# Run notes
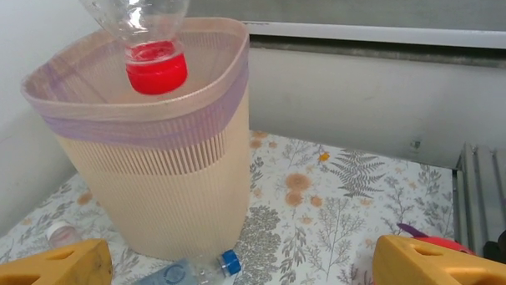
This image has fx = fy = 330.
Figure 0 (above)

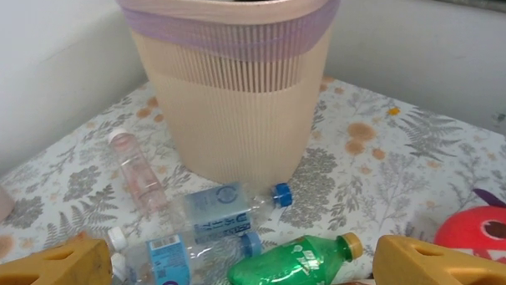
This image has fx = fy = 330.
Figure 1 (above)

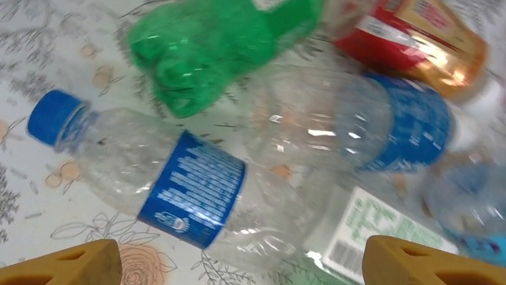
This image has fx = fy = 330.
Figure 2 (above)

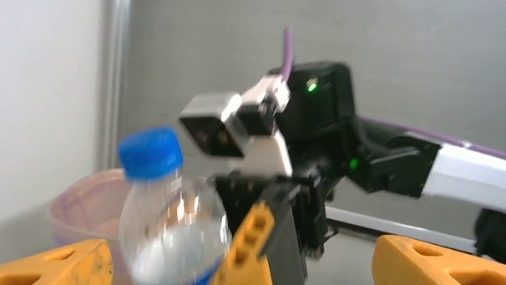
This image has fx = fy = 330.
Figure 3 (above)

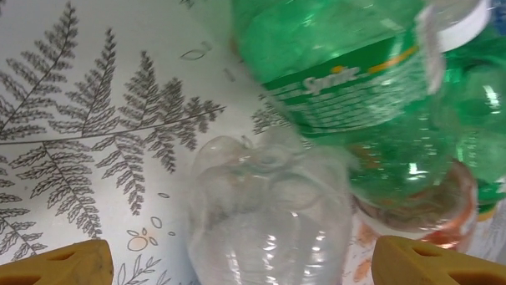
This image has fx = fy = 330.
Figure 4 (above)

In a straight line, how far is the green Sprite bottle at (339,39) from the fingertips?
65 mm
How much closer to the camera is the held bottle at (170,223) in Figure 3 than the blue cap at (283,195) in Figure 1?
283 mm
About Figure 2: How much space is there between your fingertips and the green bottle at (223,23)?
122 mm
